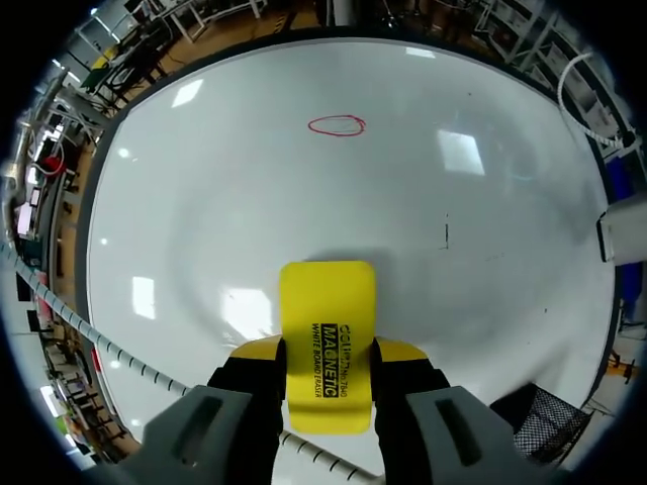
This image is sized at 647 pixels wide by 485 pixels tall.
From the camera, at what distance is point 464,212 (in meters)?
0.129

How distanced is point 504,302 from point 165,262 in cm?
27.7

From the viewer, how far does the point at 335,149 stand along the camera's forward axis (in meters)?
0.141

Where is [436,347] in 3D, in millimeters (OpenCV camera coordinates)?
(73, 68, 120)

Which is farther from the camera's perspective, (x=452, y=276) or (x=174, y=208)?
(x=174, y=208)

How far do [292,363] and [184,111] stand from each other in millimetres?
266

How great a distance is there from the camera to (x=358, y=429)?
3.38 inches

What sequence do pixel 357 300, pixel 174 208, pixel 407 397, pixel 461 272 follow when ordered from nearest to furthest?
pixel 407 397
pixel 357 300
pixel 461 272
pixel 174 208

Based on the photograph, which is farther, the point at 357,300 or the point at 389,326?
the point at 389,326

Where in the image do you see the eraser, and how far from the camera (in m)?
[326,323], 0.096 m

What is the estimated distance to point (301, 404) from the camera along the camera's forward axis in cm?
9.0

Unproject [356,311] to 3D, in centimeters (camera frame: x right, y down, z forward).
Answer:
(1.3, 3.0, 9.7)

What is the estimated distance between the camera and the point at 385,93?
0.474 feet

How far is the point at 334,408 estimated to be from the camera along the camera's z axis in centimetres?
8.9

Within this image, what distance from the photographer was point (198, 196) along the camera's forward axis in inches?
5.75

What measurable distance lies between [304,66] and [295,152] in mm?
114

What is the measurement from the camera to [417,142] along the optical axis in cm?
13.7

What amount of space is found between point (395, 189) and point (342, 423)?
148 mm
